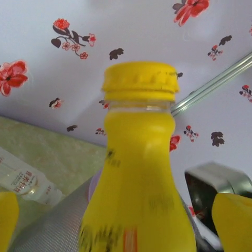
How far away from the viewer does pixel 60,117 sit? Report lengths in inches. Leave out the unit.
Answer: 26.2
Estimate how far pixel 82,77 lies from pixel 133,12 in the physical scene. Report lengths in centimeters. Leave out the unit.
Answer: 21.1
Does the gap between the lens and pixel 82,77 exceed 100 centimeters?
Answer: No
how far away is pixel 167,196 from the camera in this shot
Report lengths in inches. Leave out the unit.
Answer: 4.0
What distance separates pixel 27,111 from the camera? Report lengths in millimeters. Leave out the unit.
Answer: 586
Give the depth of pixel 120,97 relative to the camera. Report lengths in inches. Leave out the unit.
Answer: 4.2
